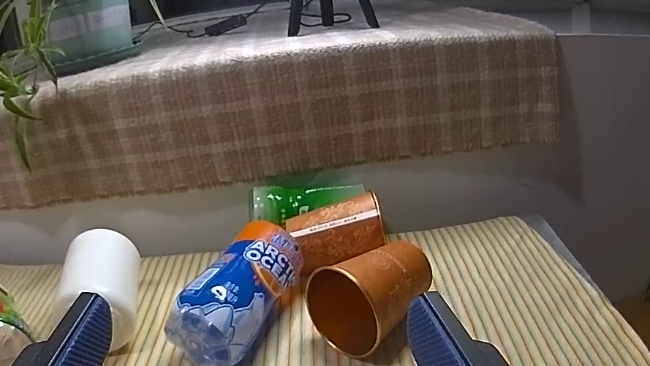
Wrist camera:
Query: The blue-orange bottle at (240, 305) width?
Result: About 61 millimetres.
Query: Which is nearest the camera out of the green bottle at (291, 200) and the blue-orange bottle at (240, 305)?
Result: The blue-orange bottle.
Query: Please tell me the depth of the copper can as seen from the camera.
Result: About 380 millimetres.
